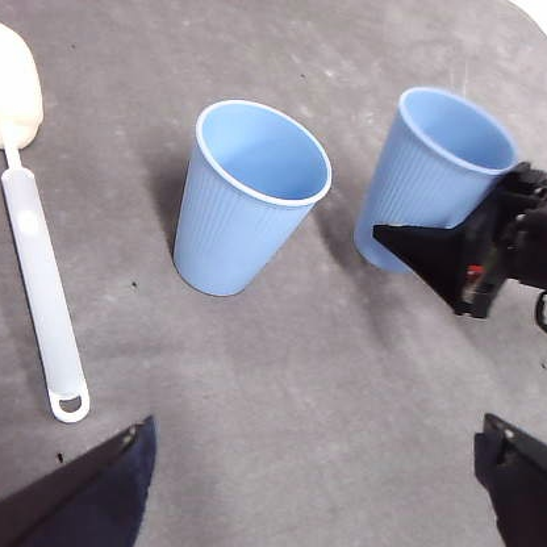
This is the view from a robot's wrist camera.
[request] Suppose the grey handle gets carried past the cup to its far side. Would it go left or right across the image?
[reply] right
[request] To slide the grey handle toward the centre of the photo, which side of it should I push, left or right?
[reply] left
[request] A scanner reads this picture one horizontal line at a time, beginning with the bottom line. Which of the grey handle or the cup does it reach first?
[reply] the grey handle
